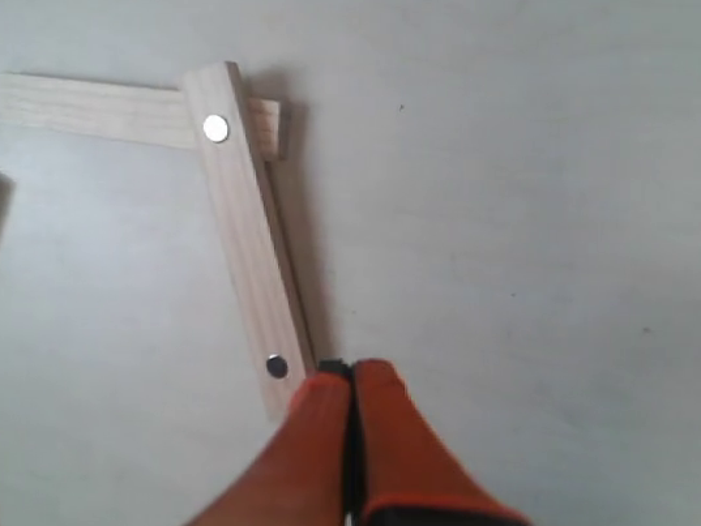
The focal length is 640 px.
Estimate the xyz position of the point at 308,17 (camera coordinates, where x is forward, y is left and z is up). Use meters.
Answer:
(0.186, 0.012, 0.072)

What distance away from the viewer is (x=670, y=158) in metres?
0.159

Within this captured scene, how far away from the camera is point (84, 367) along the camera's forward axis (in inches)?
9.30

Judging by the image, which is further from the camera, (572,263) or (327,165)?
(327,165)

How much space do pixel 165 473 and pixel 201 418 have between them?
0.089ft

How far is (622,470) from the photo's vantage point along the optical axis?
0.569ft

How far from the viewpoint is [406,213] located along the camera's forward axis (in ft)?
0.605

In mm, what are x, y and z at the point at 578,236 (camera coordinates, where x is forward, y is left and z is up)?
(169, -60, 7)

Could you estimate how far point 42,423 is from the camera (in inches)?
9.74

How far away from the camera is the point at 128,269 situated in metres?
0.222

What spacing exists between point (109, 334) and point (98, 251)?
1.17 inches

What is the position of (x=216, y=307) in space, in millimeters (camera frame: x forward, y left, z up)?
(212, 44, -14)

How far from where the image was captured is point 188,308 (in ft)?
0.708

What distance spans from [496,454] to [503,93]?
10.1cm

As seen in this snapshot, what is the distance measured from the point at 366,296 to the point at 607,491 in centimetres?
8.4

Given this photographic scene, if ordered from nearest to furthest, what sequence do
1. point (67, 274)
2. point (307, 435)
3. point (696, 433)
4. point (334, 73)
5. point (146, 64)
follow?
point (307, 435), point (696, 433), point (334, 73), point (146, 64), point (67, 274)

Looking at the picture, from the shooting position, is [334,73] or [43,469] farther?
[43,469]

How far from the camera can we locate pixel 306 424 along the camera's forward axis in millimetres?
92

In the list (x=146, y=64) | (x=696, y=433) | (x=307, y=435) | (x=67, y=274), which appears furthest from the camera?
(x=67, y=274)

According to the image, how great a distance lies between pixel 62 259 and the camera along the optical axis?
0.761 ft

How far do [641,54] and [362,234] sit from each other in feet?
0.286

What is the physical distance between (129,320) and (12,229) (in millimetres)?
59
